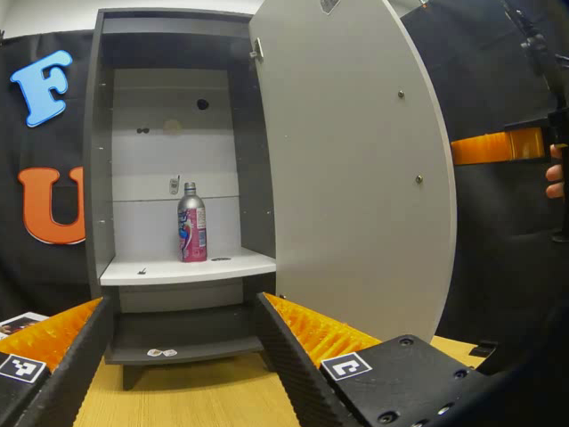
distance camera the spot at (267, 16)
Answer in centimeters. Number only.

49.0

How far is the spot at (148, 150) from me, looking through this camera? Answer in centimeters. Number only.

69.2

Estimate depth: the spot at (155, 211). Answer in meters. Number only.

0.711

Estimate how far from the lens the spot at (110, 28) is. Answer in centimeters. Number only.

41.9

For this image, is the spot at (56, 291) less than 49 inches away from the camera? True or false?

true

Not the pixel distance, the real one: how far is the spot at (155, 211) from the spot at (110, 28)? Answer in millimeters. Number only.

557

